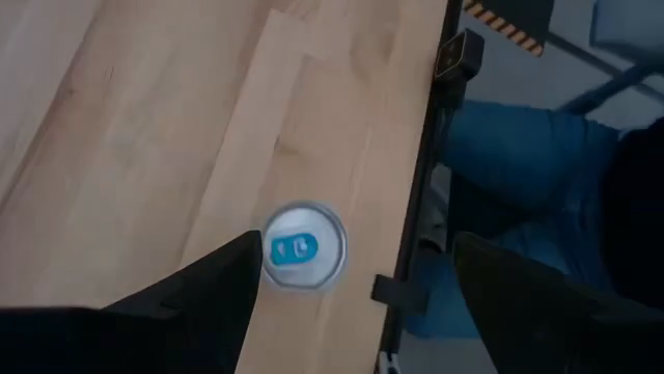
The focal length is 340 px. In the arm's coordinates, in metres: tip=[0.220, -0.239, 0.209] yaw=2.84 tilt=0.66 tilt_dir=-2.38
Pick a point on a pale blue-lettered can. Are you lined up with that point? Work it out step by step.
Pale blue-lettered can: pixel (305, 239)
Going straight down, the gripper lands at: (262, 260)
Offset right in the image ≈ 0.039 m
Offset up in the image ≈ 0.019 m
Image right, in the arm's axes = (cos(yaw), sin(yaw)) = (cos(2.84), sin(2.84)) = (-0.955, 0.297)
Image up, in the arm's axes = (-sin(yaw), cos(yaw)) = (-0.297, -0.955)
Move = offset right × image right + offset up × image up = 0.039 × (-0.955, 0.297) + 0.019 × (-0.297, -0.955) = (-0.043, -0.007) m
Target = tip + move = (0.220, -0.239) + (-0.043, -0.007) = (0.177, -0.246) m
Length of the move = √((-0.043)² + (-0.007)²) = 0.044 m
Lined up (within 0.02 m)? 0.044 ≥ 0.02, so no
